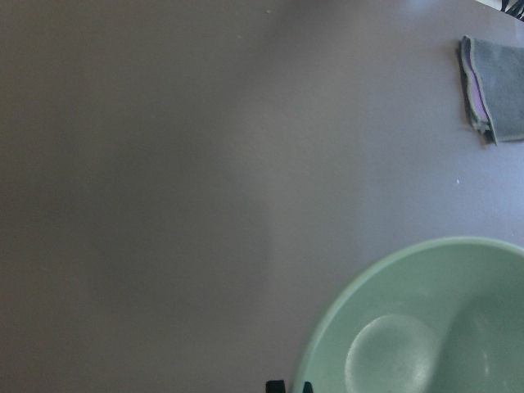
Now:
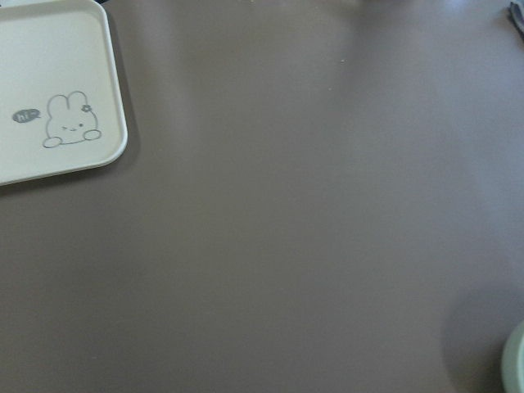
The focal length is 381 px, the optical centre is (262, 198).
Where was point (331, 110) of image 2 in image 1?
[230, 60]
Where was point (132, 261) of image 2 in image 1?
out of view
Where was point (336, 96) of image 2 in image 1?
[243, 47]
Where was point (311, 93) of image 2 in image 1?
[213, 30]
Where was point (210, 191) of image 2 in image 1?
out of view
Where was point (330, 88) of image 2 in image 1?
[239, 35]
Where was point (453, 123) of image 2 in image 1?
[365, 136]
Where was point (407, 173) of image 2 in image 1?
[294, 173]
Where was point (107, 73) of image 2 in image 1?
out of view
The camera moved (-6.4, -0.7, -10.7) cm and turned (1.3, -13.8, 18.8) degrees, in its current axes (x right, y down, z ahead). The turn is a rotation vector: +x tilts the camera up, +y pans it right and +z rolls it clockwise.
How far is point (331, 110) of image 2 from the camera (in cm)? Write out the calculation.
In image 1: (230, 60)
Lens distortion: small
With the camera's turn undone = (230, 60) rotated by (-1.3, 13.8, -18.8) degrees = (279, 73)
Parallax in x = 279 - 331 = -52 px
Pixels from centre = 279 - 262 = 17 px
Depth = (focal length · move right - pixels from centre · move ahead) / parallax = (381 · (-6.4) - 17 · (-10.7)) / (-52) = (-2438.4 - (-181.9)) / (-52) = -2256.5 / (-52) = 43.4 cm
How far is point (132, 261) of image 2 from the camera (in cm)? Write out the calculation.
In image 1: out of view, so can't triangulate
Estimated depth ≈ 37.3 cm
